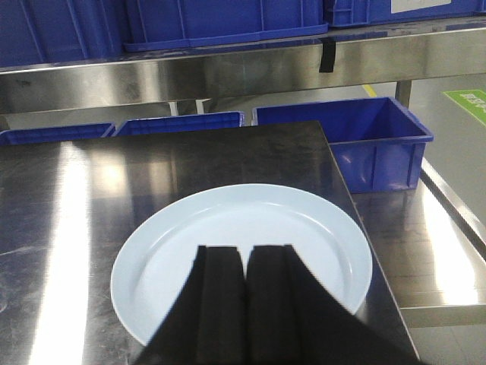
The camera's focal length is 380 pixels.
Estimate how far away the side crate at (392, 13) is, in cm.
64.1
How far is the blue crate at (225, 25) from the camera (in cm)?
63.8
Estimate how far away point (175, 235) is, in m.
0.327
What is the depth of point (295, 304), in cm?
8.7
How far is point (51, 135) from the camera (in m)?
1.239
